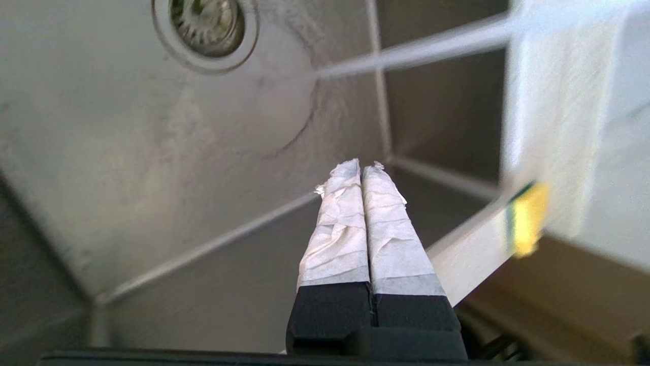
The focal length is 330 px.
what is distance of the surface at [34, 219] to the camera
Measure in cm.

Around 33.6 cm.

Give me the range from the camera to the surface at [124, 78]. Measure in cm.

That's 35.1 cm.

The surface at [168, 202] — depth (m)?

Estimated at 0.406 m.

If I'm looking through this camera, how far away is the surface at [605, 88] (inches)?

16.1 in or so.

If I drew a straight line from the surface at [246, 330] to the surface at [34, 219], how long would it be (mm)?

~243 mm

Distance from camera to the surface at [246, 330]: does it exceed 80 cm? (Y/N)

N

